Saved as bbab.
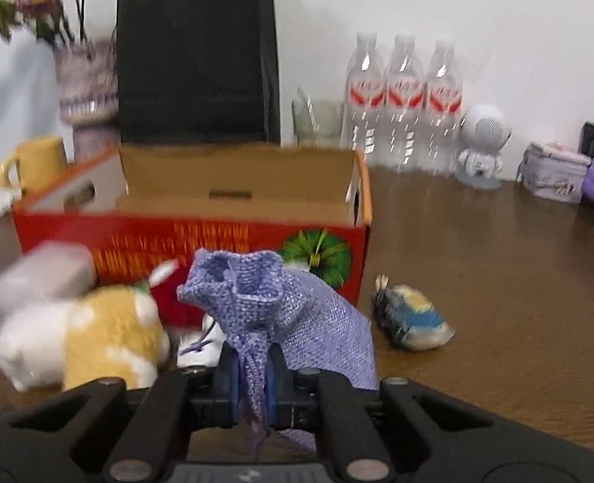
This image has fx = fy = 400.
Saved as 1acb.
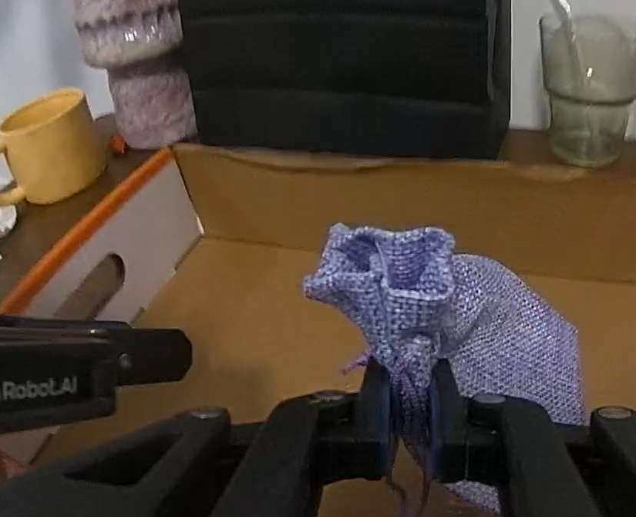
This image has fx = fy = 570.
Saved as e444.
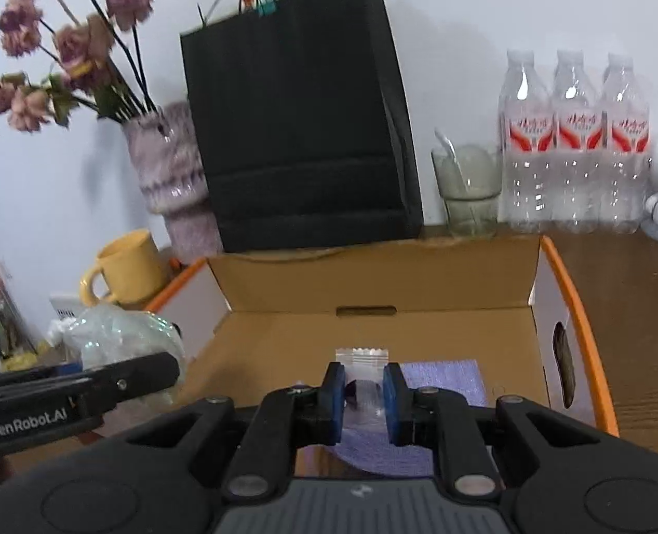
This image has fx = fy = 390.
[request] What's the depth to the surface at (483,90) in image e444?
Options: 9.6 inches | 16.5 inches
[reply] 16.5 inches
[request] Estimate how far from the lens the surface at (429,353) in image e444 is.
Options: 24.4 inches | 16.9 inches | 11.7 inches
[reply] 11.7 inches
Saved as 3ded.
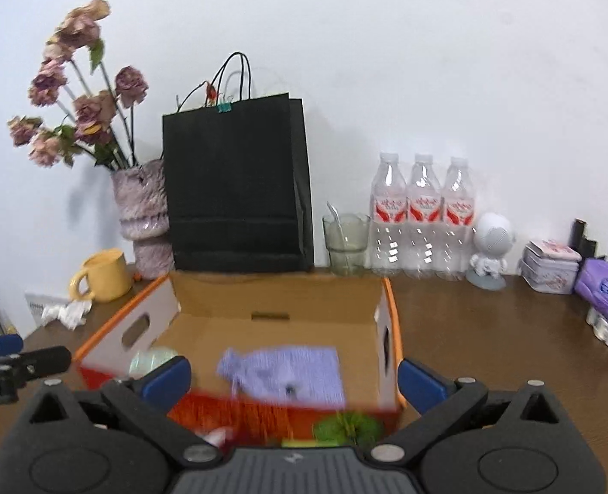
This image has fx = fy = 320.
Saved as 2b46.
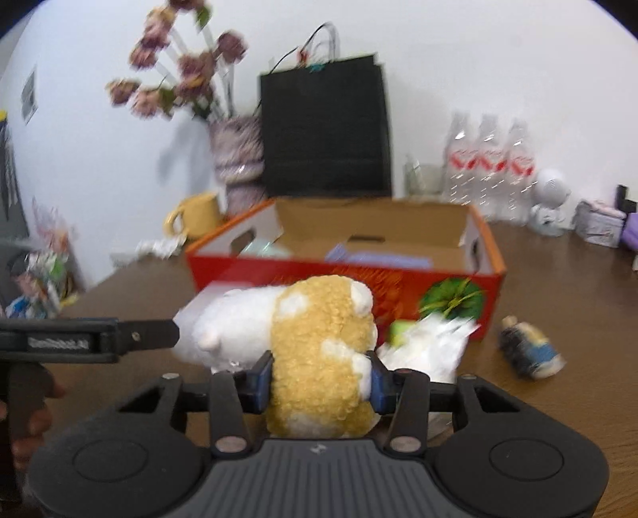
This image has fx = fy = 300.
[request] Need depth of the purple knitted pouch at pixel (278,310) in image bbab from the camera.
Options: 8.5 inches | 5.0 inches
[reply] 5.0 inches
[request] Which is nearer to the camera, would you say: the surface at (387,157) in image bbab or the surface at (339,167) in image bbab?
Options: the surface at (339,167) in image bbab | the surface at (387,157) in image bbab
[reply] the surface at (339,167) in image bbab
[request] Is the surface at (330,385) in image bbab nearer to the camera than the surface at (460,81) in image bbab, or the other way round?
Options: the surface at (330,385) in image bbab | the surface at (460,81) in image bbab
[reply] the surface at (330,385) in image bbab
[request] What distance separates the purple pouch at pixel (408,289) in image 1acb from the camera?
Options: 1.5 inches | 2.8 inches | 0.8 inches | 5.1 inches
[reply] 5.1 inches
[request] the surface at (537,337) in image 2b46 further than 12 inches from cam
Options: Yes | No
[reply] No
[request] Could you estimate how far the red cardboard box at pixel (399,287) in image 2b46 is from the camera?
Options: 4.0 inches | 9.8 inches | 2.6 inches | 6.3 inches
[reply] 9.8 inches
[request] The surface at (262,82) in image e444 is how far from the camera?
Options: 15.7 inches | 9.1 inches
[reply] 15.7 inches
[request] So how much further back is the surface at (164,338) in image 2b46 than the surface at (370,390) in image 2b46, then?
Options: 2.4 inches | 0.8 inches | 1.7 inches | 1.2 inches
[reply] 2.4 inches
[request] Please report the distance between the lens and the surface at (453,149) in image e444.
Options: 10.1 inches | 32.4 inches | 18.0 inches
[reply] 18.0 inches
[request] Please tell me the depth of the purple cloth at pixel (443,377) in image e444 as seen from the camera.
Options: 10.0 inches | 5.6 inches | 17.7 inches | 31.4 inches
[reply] 10.0 inches
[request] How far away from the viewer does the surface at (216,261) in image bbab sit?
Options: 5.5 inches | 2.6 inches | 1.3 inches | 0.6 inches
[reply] 5.5 inches
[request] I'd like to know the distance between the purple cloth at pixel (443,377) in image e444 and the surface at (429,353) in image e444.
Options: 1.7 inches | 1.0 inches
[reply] 1.7 inches
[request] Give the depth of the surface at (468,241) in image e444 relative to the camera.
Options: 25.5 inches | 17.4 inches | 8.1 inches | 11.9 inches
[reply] 11.9 inches
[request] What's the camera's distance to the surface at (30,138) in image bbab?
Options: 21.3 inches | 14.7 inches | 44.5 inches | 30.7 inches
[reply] 30.7 inches
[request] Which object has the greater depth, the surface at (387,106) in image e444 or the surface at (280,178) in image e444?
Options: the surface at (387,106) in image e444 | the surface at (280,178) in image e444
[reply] the surface at (280,178) in image e444
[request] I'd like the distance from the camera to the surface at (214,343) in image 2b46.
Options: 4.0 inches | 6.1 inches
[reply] 6.1 inches
